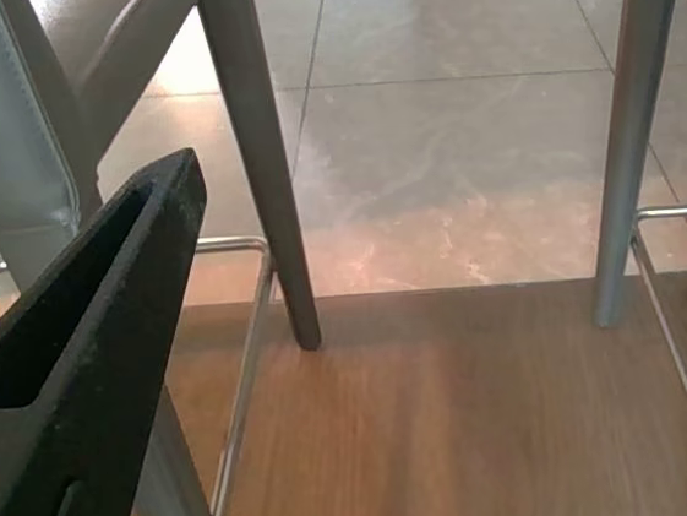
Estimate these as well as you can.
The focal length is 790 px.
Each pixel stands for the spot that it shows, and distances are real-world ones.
<question>What is the Euclidean distance between the point at [579, 194] and the point at [354, 493]?</question>
<answer>It comes to 59.3 cm.</answer>
<question>Is the point at [453, 232] located more distant from the camera compared to the point at [80, 106]? (Y/N)</question>
<answer>Y</answer>
<question>depth of the point at [507, 145]</question>
<answer>Roughly 132.1 cm from the viewpoint.</answer>
<question>Please report the distance between the lens and the point at [579, 194].</question>
<answer>It's roughly 119.3 cm from the lens.</answer>
<question>Quick one: the point at [470, 255] or the point at [87, 152], which is farther out from the camera?</question>
<answer>The point at [470, 255], it's more distant.</answer>
